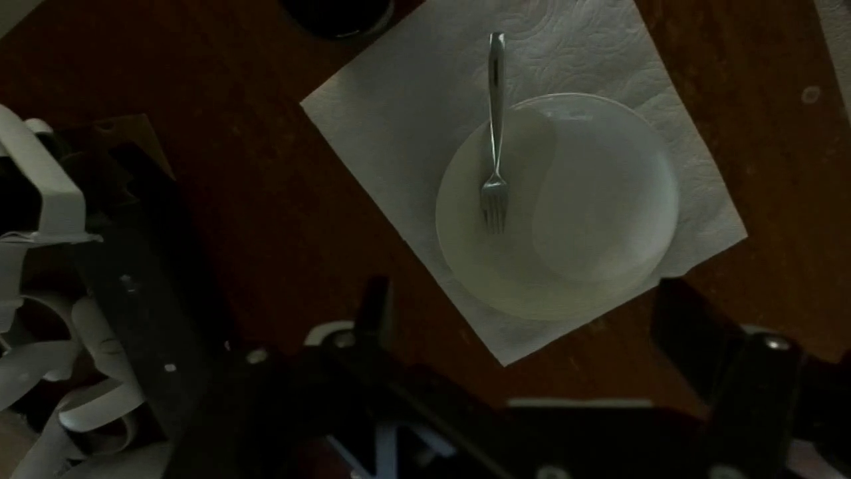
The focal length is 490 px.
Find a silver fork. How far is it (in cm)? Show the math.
Location: (494, 188)
Opposite edges: (491, 233), (503, 34)
Size in the image = √((503 − 491)² + (233 − 34)²) = 199 px
True size ≈ 17.7 cm
Distance = focal length × true size / size in the image = 490 × 17.7 / 199 = 43.6 cm
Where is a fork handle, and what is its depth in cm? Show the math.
Location: (497, 37)
Opposite edges: (496, 32), (496, 173)
Size in the image = 173 − 32 = 141 px
True size ≈ 11.7 cm
Distance = focal length × true size / size in the image = 490 × 11.7 / 141 = 40.7 cm
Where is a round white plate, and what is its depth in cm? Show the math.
Location: (580, 247)
Opposite edges: (439, 240), (673, 173)
Size in the image = √((673 − 439)² + (240 − 173)²) = 243 px
True size ≈ 21.5 cm
Distance = focal length × true size / size in the image = 490 × 21.5 / 243 = 43.4 cm
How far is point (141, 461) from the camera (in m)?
0.552
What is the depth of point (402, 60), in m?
0.423
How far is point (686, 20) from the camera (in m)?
0.403
